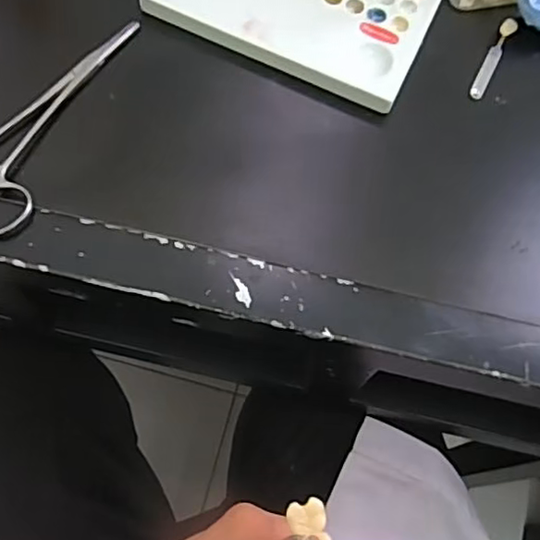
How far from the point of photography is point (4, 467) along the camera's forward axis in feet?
1.30

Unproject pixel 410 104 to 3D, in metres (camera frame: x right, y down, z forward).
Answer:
(0.077, -0.088, 0.358)

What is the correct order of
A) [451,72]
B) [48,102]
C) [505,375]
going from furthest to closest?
[451,72] > [48,102] > [505,375]

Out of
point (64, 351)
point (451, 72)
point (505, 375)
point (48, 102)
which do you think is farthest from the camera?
point (64, 351)

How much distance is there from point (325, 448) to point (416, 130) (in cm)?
21.6

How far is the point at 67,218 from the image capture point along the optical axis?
0.31 metres

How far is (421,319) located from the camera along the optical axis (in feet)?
0.99

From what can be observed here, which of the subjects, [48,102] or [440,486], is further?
[440,486]

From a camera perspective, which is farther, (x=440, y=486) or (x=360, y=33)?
(x=440, y=486)

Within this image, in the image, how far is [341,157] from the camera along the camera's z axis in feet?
1.14

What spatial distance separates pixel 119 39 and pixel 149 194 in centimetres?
9.3

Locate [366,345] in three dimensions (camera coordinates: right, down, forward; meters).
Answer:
(0.047, 0.039, 0.295)

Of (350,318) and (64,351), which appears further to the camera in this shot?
(64,351)

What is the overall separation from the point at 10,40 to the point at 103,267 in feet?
0.59

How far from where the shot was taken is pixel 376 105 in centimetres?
34.9

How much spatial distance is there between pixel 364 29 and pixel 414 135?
6.6cm

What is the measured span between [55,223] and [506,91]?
0.26 m

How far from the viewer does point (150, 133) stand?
33.9 centimetres

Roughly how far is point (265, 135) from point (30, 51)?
0.17 metres

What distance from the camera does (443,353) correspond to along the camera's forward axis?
0.30m

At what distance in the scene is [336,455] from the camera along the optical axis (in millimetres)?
407

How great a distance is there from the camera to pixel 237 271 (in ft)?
1.00

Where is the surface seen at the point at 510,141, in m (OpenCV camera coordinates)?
(0.133, -0.067, 0.356)
